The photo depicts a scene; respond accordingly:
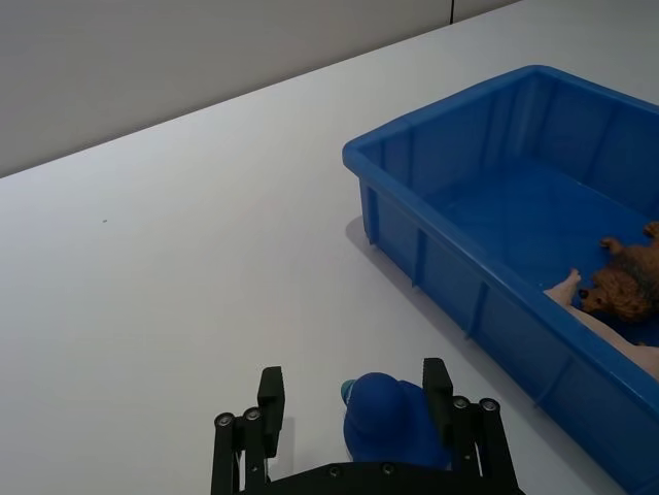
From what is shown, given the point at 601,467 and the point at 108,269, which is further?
the point at 108,269

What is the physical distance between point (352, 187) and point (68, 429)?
0.243m

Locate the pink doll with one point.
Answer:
(622, 348)

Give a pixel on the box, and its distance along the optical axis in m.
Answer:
(446, 124), 0.266 m

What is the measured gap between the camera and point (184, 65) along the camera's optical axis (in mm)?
429

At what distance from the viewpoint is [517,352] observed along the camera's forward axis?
7.43 inches

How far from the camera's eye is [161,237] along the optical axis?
0.308m

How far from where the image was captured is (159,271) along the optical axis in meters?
0.283

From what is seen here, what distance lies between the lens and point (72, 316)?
261 mm

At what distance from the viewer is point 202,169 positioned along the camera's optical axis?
0.369m

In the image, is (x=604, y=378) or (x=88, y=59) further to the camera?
(x=88, y=59)

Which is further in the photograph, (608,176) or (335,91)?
(335,91)

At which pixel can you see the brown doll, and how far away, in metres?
(630,289), 0.205 metres

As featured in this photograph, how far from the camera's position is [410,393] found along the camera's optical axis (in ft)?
0.552

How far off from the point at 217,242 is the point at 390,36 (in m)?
0.402

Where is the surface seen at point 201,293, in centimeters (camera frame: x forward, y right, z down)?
(26.6, -8.5, 3.4)

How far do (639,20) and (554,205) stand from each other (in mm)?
418

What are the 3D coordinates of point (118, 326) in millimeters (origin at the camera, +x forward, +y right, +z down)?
(253, -133, 53)

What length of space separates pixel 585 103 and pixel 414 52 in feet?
0.953

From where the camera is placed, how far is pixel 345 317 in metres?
0.243
